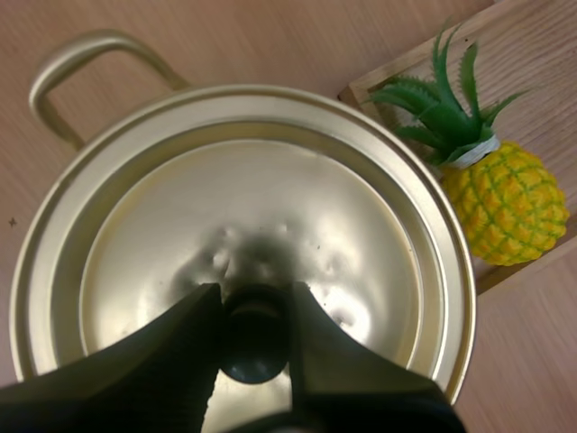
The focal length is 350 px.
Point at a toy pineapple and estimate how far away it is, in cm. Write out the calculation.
Location: (508, 200)
Endpoints: (435, 78), (546, 249)
Apparent span = sqrt((546 - 435)**2 + (249 - 78)**2) = 204 px
Actual span ~ 10.5 cm
Distance = focal length * actual span / apparent span = 350 * 10.5 / 204 = 18.0 cm
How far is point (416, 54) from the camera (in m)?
0.204
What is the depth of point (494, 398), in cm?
25.0
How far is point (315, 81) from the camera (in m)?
0.222
